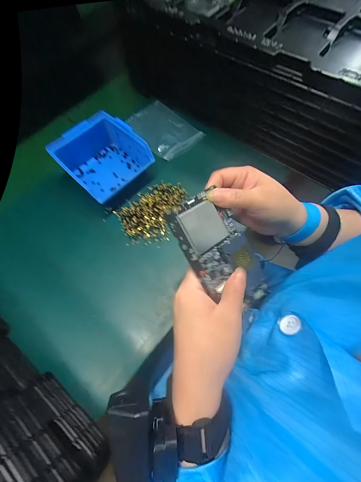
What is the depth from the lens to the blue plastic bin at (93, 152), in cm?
36.8
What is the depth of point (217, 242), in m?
0.201
